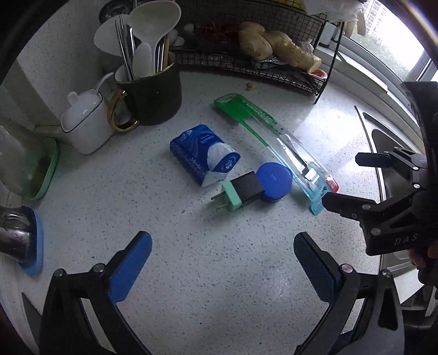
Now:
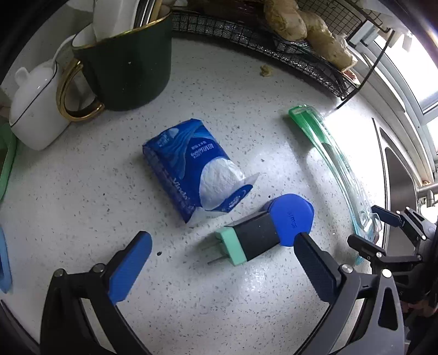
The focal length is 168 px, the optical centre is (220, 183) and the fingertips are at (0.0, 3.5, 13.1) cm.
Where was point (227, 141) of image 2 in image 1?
[225, 136]
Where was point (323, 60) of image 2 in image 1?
[293, 67]
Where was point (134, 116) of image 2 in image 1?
[160, 128]
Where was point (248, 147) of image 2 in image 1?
[240, 139]
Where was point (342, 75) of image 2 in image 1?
[310, 75]
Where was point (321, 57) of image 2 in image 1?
[291, 65]
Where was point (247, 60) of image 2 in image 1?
[235, 81]
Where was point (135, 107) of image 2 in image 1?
[160, 122]
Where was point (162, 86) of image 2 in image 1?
[177, 107]
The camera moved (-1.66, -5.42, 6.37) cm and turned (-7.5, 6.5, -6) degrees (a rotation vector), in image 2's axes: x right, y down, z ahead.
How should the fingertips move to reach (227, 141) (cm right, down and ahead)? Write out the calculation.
Same point in image 1: (225, 136)
Lens distortion: small
Without the rotation = (225, 136) rotated by (7.5, -6.5, 6) degrees = (212, 111)
Shift in y = 111 - 141 = -30 px
Pixels from centre = 111 - 183 = -72 px
Depth = (focal length * move down - pixels from centre * move ahead) / shift = (168 * (-5.42) - (-72) * 6.37) / (-30) = (-910.56 - (-458.64)) / (-30) = -451.92 / (-30) = 15.1 cm
Right of the camera = (x - centre x) * depth / focal length = (227 - 220) * 15.1 / 168 = 0.6 cm
Down from the camera = (y - centre y) * depth / focal length = (141 - 183) * 15.1 / 168 = -3.8 cm
Offset = (right, down, depth) - fingertips = (0.6, -3.8, 15.1) - (0.0, 3.5, 13.1) = (0.6, -7.3, 2.0) cm
Between the fingers? no
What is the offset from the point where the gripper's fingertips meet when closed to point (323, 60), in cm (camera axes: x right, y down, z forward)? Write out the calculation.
Same point in image 1: (293, 67)
Lens distortion: too large to triangulate
Estimated depth ~ 14.6 cm
Right of the camera ~ 13.9 cm
Down from the camera ~ -16.6 cm
Offset = (right, down, depth) - fingertips = (13.9, -16.6, 14.6) - (0.0, 3.5, 13.1) = (13.9, -20.1, 1.5) cm
Between the fingers? no
